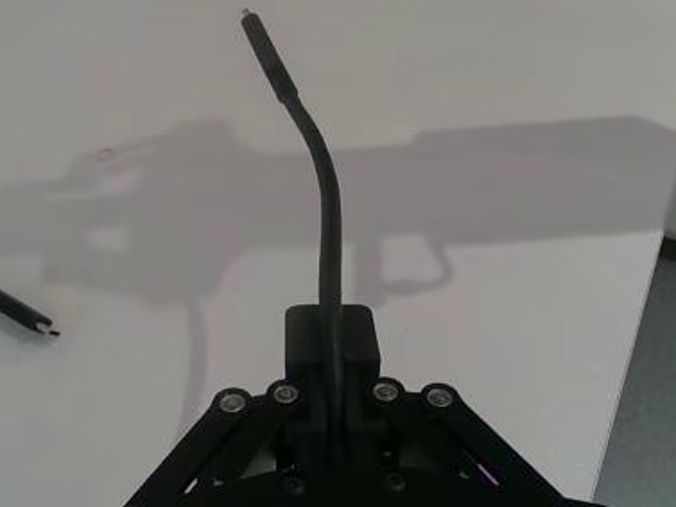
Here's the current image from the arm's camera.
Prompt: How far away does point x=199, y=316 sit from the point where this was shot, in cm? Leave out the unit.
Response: 27.2

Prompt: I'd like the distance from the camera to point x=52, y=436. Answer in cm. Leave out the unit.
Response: 23.6

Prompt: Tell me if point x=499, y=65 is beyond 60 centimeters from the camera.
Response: No.

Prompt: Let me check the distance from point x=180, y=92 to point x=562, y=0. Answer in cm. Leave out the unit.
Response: 22.5

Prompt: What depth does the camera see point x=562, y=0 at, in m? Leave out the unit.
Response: 0.410

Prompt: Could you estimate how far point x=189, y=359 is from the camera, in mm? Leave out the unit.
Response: 260

